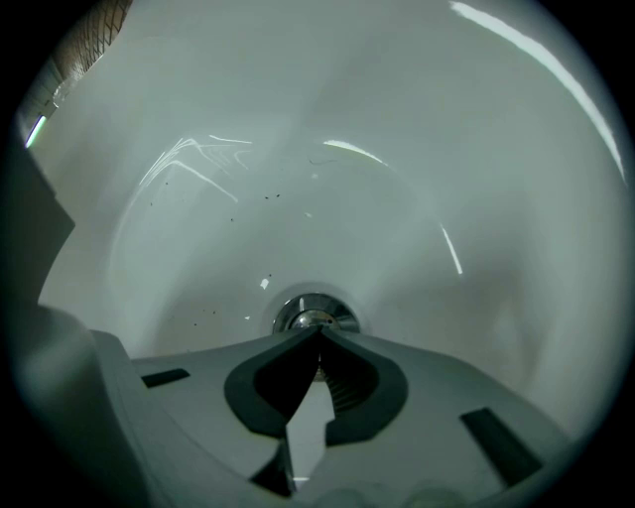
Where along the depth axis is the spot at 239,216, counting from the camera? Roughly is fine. Approximately 145 mm
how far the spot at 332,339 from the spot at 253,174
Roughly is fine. Approximately 183 mm
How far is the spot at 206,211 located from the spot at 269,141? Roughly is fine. Approximately 117 mm
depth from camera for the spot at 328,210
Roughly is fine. Approximately 126 mm
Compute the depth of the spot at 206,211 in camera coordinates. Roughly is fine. Approximately 155 mm
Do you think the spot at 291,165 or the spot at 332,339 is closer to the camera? The spot at 332,339
